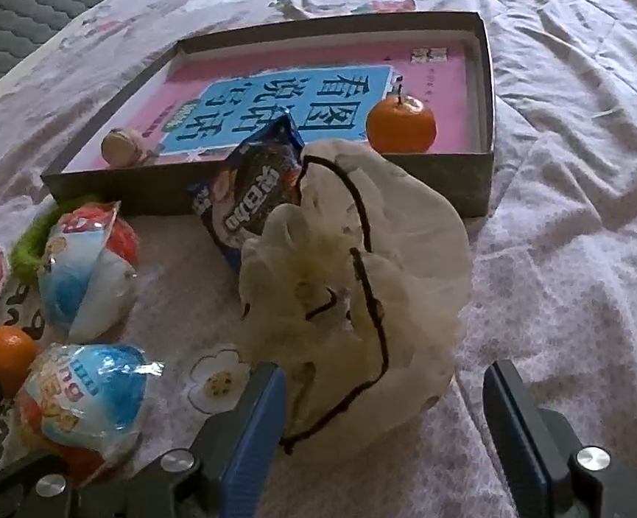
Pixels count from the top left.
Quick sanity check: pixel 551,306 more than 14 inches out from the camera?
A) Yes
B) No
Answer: B
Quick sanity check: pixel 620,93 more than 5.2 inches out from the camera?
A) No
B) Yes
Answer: B
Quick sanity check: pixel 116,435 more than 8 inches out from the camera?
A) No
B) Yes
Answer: A
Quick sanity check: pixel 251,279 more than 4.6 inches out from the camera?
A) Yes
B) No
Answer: A
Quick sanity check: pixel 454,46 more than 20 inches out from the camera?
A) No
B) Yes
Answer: A
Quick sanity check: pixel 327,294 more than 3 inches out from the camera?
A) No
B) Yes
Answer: B
